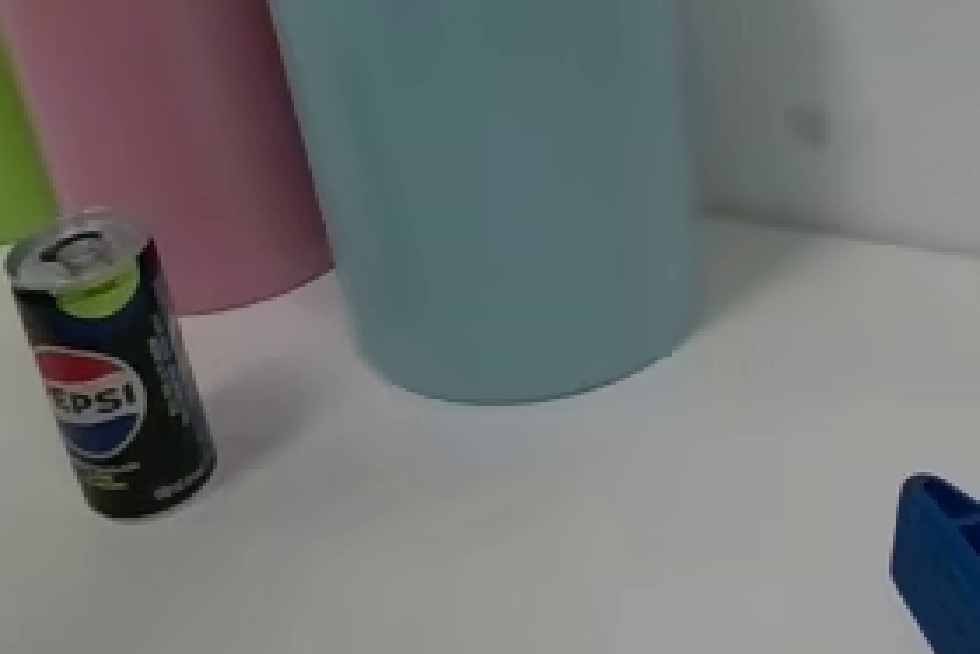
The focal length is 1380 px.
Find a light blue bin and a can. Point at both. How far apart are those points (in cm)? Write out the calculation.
Light blue bin: at (477, 61), depth ≈ 46.5 cm
Can: at (110, 365), depth ≈ 47.5 cm
Gap in the image plane ≈ 16.3 cm
Depth gap = 47.5 − 46.5 = 1.0 cm
Straight-line distance = √(gap in the image plane² + depth gap²) = √(16.3² + 1.0²) = 16.3 cm
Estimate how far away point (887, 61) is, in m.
0.550
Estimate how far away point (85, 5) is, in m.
0.566
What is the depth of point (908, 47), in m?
0.542
